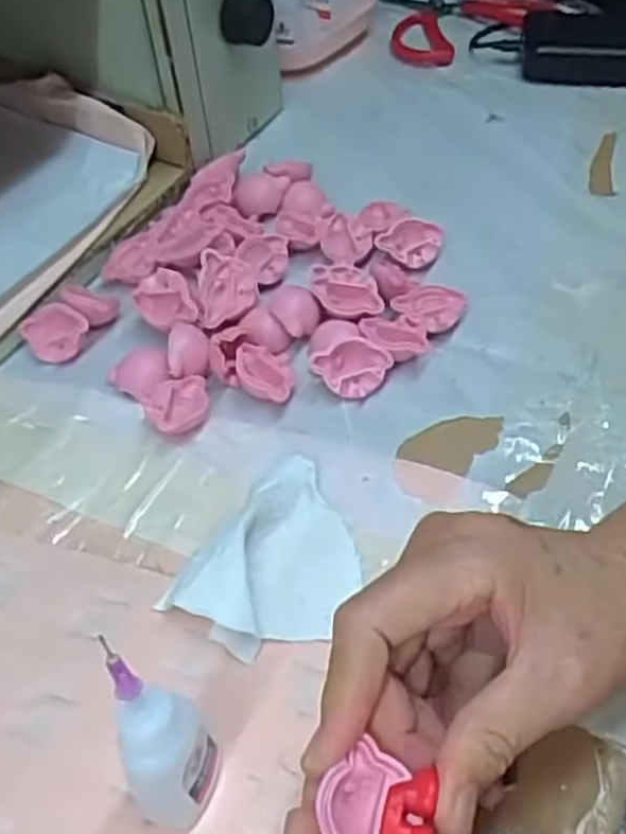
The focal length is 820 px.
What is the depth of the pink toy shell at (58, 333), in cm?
41.0
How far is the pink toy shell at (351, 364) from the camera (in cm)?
39.5
